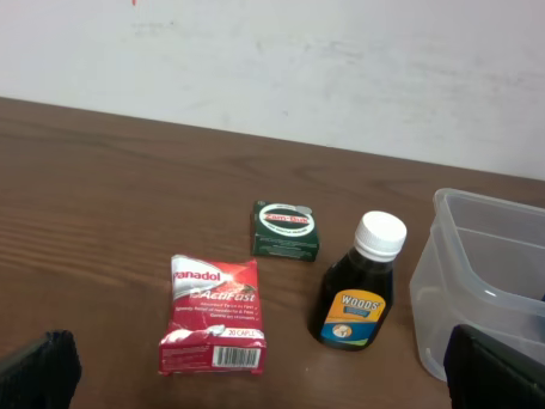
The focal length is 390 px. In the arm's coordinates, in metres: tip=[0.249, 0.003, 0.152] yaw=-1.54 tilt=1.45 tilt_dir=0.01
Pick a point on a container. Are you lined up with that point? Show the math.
Container: pixel (508, 251)
Spot straight below the gripper: below the picture
Gap right in the picture ≈ 0.254 m
Gap up in the picture ≈ 0.213 m
Picture right, in the arm's axes = (cos(yaw), sin(yaw)) = (cos(-1.54), sin(-1.54)) = (0.031, -1.000)
Picture up, in the arm's axes = (-sin(yaw), cos(yaw)) = (1.000, 0.031)
Move = gap right × picture right + gap up × picture up = 0.254 × (0.031, -1.000) + 0.213 × (1.000, 0.031) = (0.221, -0.247) m
New position = tip + move = (0.249, 0.003) + (0.221, -0.247) = (0.470, -0.244) m
Length of the move = √(0.221² + (-0.247)²) = 0.331 m
Lined up (within 0.02 m)? 0.331 ≥ 0.02, so no
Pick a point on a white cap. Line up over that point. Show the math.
White cap: pixel (381, 232)
Spot straight below the gripper: below the picture
Gap right in the picture ≈ 0.088 m
Gap up in the picture ≈ 0.131 m
Picture right, in the arm's axes = (cos(yaw), sin(yaw)) = (cos(-1.54), sin(-1.54)) = (0.031, -1.000)
Picture up, in the arm's axes = (-sin(yaw), cos(yaw)) = (1.000, 0.031)
Move = gap right × picture right + gap up × picture up = 0.088 × (0.031, -1.000) + 0.131 × (1.000, 0.031) = (0.134, -0.084) m
New position = tip + move = (0.249, 0.003) + (0.134, -0.084) = (0.383, -0.081) m
Length of the move = √(0.134² + (-0.084)²) = 0.158 m
Lined up to begin with (within 0.02 m)? 0.158 ≥ 0.02, so no
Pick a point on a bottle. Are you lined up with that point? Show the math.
Bottle: pixel (354, 303)
Spot straight below the gripper: below the picture
Gap right in the picture ≈ 0.088 m
Gap up in the picture ≈ 0.127 m
Picture right, in the arm's axes = (cos(yaw), sin(yaw)) = (cos(-1.54), sin(-1.54)) = (0.031, -1.000)
Picture up, in the arm's axes = (-sin(yaw), cos(yaw)) = (1.000, 0.031)
Move = gap right × picture right + gap up × picture up = 0.088 × (0.031, -1.000) + 0.127 × (1.000, 0.031) = (0.130, -0.084) m
New position = tip + move = (0.249, 0.003) + (0.130, -0.084) = (0.379, -0.081) m
Length of the move = √(0.130² + (-0.084)²) = 0.155 m
Lined up (within 0.02 m)? 0.155 ≥ 0.02, so no
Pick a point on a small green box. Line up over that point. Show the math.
Small green box: pixel (286, 234)
Spot straight below the gripper: below the picture
Gap right in the picture ≈ 0.053 m
Gap up in the picture ≈ 0.233 m
Picture right, in the arm's axes = (cos(yaw), sin(yaw)) = (cos(-1.54), sin(-1.54)) = (0.031, -1.000)
Picture up, in the arm's axes = (-sin(yaw), cos(yaw)) = (1.000, 0.031)
Move = gap right × picture right + gap up × picture up = 0.053 × (0.031, -1.000) + 0.233 × (1.000, 0.031) = (0.235, -0.046) m
New position = tip + move = (0.249, 0.003) + (0.235, -0.046) = (0.484, -0.043) m
Length of the move = √(0.235² + (-0.046)²) = 0.239 m
Lined up to begin with (within 0.02 m)? 0.239 ≥ 0.02, so no
